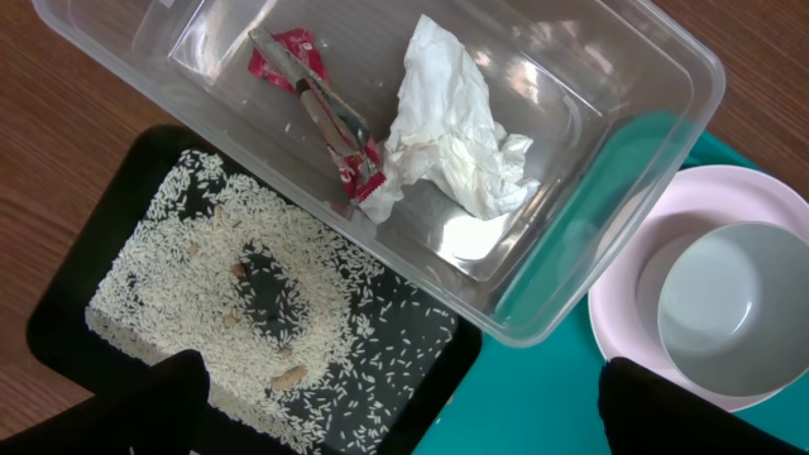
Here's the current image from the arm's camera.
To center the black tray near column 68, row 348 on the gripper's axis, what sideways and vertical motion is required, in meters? It's 0.246 m to the left and 0.137 m down.
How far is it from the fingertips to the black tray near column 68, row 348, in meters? Distance is 0.322 m.
